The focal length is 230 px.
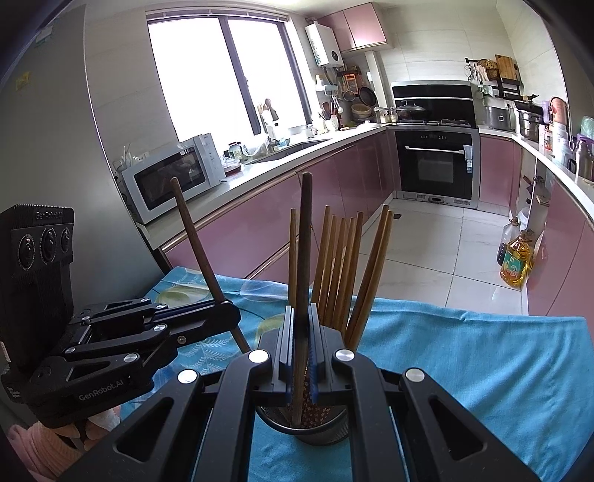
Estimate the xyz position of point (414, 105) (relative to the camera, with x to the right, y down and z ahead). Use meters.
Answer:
(1.209, -1.570, 1.742)

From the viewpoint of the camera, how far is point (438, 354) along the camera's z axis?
22.3 cm

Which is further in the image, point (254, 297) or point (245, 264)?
point (245, 264)

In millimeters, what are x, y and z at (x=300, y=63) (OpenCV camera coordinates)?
(28, -1949, 1684)

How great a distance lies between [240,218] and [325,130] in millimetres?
1644

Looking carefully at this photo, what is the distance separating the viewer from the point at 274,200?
3.287 ft

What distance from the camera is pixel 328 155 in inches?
49.08

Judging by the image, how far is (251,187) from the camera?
89.3 cm

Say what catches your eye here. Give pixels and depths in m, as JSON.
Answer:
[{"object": "holder", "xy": [319, 430], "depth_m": 0.124}]

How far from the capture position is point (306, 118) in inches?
80.66

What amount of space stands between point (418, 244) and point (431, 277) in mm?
367

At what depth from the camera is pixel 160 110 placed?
3.056 feet

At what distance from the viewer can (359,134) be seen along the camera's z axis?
145.4 centimetres

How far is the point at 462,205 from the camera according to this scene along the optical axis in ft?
5.782

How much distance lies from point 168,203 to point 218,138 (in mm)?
855

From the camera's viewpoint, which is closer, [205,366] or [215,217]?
[205,366]

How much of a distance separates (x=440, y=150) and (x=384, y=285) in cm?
138.9

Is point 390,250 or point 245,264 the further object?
point 390,250
